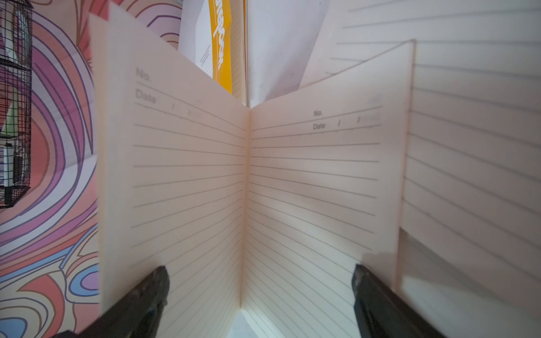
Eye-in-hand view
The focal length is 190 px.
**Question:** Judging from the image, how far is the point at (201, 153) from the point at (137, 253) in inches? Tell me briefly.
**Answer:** Going straight from the point at (201, 153) to the point at (137, 253) covers 2.4in.

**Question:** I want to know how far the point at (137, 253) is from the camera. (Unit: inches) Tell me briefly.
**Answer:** From where the picture was taken, the point at (137, 253) is about 3.3in away.

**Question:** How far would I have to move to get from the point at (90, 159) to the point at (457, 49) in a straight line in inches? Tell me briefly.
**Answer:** Straight-line distance, the point at (90, 159) to the point at (457, 49): 27.2in.

